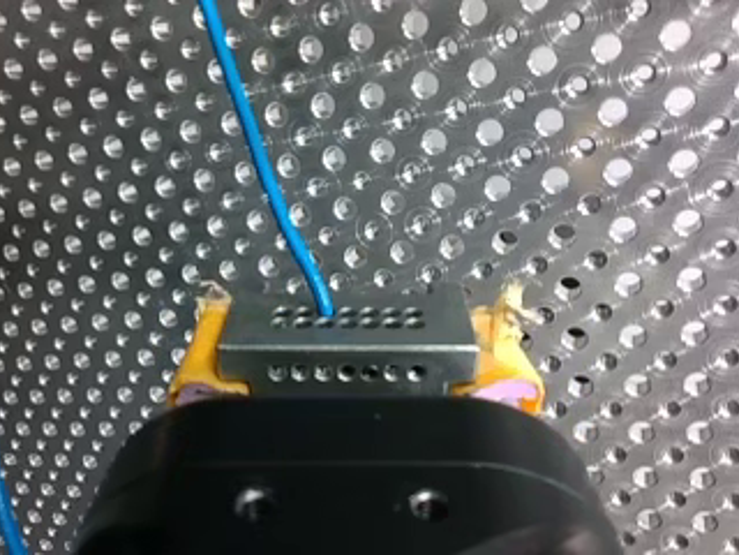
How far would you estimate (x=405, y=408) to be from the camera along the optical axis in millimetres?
88

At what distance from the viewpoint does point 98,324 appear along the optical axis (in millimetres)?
340

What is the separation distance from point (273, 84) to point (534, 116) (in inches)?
3.87

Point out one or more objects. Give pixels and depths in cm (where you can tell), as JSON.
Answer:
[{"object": "thin blue cable", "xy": [262, 149]}, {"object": "small grey rectangular connector", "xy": [342, 359], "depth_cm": 11.5}]

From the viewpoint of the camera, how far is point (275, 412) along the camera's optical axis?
3.45 inches

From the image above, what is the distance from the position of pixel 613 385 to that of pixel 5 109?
285 mm

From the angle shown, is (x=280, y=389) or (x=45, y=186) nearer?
(x=280, y=389)

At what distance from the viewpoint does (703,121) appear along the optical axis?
0.22 metres

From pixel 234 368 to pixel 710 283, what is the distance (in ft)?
0.61

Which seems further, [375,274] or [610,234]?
[375,274]

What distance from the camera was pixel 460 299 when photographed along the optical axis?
0.13 m

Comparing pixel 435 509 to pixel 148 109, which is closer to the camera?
pixel 435 509

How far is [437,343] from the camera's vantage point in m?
0.11

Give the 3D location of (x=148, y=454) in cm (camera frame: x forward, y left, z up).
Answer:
(8.2, 2.6, -2.1)

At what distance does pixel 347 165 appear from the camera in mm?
267

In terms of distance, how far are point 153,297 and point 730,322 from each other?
23.8 centimetres

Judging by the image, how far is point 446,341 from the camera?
115 millimetres

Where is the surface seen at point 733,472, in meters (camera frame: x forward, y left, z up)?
(0.261, -0.134, -0.072)
